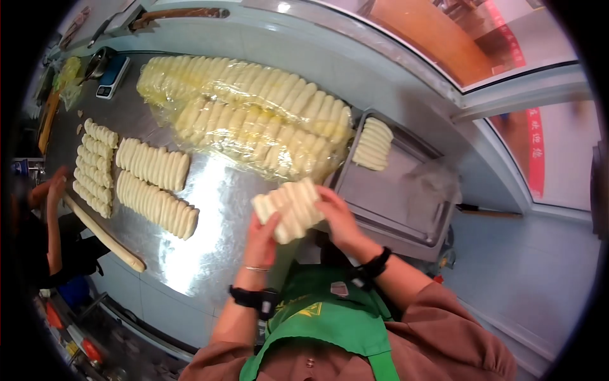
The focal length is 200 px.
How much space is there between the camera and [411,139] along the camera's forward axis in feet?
1.95

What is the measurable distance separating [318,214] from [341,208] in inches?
2.74

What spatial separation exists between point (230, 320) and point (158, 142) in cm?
54.2

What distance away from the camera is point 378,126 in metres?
0.55

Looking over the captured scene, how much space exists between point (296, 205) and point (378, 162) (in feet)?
0.98

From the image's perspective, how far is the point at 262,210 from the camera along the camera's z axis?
388mm

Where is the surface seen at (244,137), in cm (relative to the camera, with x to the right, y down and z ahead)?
(-16.2, -13.5, 45.9)

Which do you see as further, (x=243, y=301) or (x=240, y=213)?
(x=240, y=213)

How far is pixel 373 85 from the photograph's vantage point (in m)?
0.42

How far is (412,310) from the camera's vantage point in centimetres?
25.8

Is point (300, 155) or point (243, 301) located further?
point (300, 155)

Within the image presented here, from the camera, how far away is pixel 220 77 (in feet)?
1.39

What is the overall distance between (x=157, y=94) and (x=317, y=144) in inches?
20.49

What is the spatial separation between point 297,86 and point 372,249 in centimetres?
43.9

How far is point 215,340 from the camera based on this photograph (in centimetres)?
26.7

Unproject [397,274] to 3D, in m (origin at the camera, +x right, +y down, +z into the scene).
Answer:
(0.176, 0.166, 0.334)

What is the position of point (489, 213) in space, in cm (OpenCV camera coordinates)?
(134.6, 16.4, 97.4)

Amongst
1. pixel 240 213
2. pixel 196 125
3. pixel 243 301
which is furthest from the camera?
pixel 240 213

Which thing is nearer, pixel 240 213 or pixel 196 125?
pixel 196 125

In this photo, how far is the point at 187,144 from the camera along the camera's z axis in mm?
490

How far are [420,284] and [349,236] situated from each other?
0.608 ft

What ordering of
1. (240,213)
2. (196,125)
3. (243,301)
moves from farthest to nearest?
(240,213), (196,125), (243,301)

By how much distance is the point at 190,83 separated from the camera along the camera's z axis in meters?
0.41
